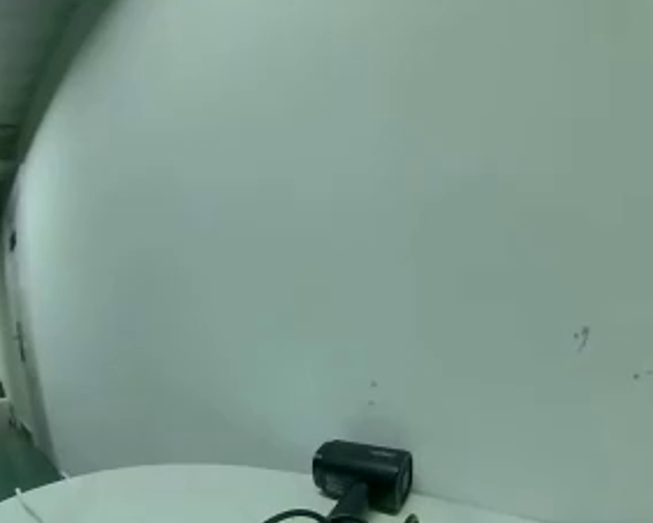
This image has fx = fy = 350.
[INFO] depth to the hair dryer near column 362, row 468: 36.2 cm.
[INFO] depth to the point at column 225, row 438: 60.7 cm.
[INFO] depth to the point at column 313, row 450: 48.4 cm.
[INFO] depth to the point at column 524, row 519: 30.6 cm.
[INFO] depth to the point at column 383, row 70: 45.8 cm.
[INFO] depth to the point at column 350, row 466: 36.8 cm.
